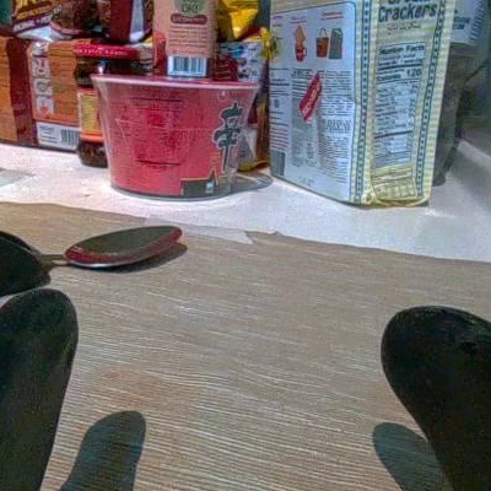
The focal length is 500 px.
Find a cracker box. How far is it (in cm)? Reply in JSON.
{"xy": [373, 92], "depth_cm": 34.6}
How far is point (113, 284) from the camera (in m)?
0.223
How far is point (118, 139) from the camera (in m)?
0.369
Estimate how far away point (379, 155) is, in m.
0.370
